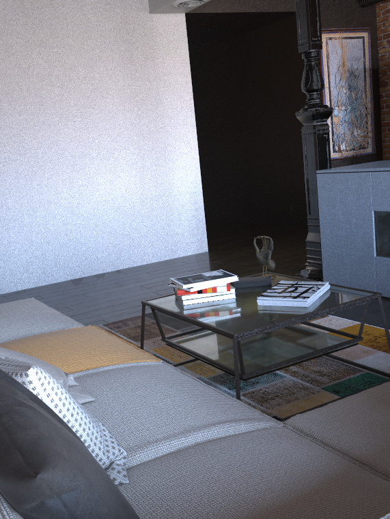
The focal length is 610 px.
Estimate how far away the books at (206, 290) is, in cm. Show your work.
Endpoints: (174, 291), (231, 287)
Physical span ~ 26.6 cm
Span in the image = sqrt((231 - 174)**2 + (291 - 287)**2) = 57 px
Distance = focal length * physical span / span in the image = 610 * 26.6 / 57 = 284.7 cm
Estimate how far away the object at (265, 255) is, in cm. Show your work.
Endpoints: (256, 237), (266, 275)
Physical span ~ 19.9 cm
Span in the image = sqrt((266 - 256)**2 + (275 - 237)**2) = 39 px
Distance = focal length * physical span / span in the image = 610 * 19.9 / 39 = 311.3 cm
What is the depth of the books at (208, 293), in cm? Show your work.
Endpoints: (175, 294), (235, 290)
Physical span ~ 28.0 cm
Span in the image = sqrt((235 - 175)**2 + (294 - 290)**2) = 60 px
Distance = focal length * physical span / span in the image = 610 * 28.0 / 60 = 284.7 cm
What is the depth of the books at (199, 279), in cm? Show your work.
Endpoints: (175, 285), (235, 275)
Physical span ~ 28.8 cm
Span in the image = sqrt((235 - 175)**2 + (285 - 275)**2) = 61 px
Distance = focal length * physical span / span in the image = 610 * 28.8 / 61 = 288.0 cm
